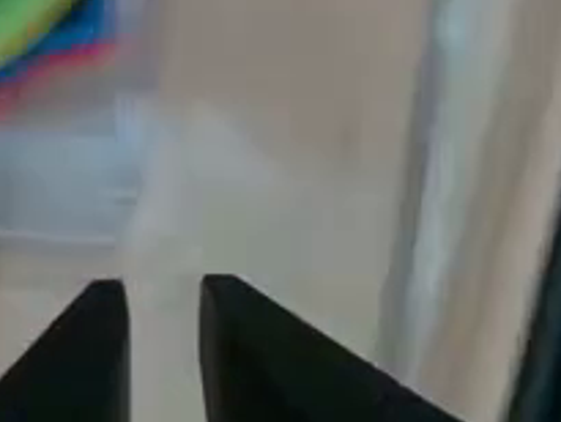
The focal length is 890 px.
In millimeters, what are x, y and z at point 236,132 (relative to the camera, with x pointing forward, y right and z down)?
(206, -11, -18)

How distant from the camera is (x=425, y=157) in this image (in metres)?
0.221

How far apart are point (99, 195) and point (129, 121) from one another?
18mm

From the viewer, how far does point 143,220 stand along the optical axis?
202 mm

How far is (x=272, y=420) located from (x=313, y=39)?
0.464 ft

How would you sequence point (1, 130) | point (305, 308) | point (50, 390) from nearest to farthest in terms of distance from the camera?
point (50, 390)
point (1, 130)
point (305, 308)

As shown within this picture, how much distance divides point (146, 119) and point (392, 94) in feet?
0.192

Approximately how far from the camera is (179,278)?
0.206m

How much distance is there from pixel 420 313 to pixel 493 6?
0.075m

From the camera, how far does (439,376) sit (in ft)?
0.754

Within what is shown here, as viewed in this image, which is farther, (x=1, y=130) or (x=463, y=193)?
(x=463, y=193)

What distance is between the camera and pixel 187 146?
0.666 feet

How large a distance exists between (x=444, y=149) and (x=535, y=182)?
0.025m

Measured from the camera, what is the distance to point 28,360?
0.257ft

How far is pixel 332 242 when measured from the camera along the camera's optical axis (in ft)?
0.711

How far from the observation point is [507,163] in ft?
0.749

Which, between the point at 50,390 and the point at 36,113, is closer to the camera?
the point at 50,390

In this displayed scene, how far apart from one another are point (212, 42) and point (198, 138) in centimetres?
2.2

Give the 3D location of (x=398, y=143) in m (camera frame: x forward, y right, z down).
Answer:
(0.219, 0.026, -0.016)

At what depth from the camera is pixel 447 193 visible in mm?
224

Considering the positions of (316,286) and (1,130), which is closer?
(1,130)

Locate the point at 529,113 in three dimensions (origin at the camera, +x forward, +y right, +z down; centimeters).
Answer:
(22.8, 5.7, -2.4)

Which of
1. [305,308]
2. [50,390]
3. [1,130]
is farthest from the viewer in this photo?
[305,308]
